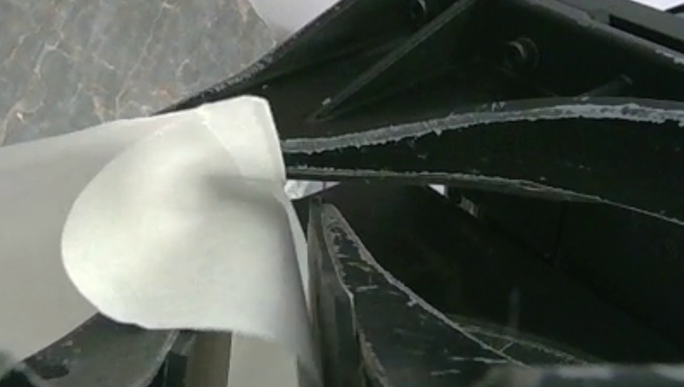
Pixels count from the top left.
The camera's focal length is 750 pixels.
I'm trying to figure out how much farther back the point at (544, 242) is than the point at (417, 125). Any idea?
Answer:
1.4 inches
Tell which is farther away: the point at (220, 42) or the point at (253, 94).
Answer:
The point at (220, 42)
Going by depth from the camera, is the point at (638, 246) the nearer one relative to the point at (417, 211)? (yes/no)
Answer:
Yes
